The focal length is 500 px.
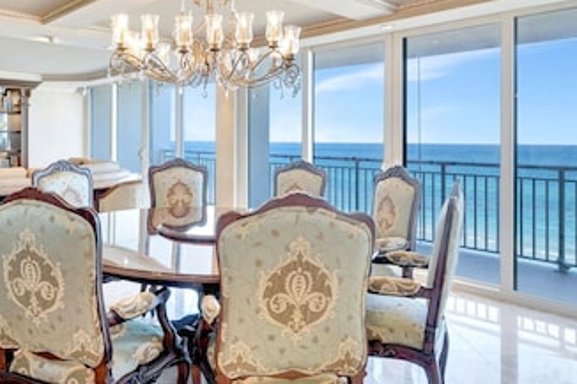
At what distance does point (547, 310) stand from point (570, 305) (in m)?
0.16

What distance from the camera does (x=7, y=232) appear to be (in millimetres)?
1666

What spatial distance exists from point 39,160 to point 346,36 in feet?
20.5

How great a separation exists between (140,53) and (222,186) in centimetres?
325

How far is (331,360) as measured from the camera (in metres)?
1.74

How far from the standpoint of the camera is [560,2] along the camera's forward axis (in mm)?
3914

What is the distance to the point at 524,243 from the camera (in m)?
4.83

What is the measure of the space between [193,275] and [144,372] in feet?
1.33

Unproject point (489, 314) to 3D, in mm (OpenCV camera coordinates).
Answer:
(1463, 891, 4097)

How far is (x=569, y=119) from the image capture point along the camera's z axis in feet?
14.1

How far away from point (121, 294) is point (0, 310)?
6.98 feet

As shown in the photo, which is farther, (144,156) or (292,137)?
(144,156)

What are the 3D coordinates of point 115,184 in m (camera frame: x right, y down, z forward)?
(-1.99, -0.08, 5.56)

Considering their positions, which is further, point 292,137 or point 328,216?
point 292,137

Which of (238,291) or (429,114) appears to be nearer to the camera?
(238,291)

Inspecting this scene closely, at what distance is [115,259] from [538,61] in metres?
3.64

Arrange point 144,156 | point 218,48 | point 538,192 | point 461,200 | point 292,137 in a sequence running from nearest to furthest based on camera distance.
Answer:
point 461,200 < point 218,48 < point 538,192 < point 292,137 < point 144,156

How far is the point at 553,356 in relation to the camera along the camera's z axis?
336 cm

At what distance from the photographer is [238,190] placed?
5.96m

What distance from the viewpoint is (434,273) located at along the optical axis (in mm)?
2250

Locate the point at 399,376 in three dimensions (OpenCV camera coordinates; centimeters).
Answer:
(59, 101, 300)

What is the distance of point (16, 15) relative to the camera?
404 centimetres

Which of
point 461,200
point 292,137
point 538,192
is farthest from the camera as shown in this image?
point 292,137
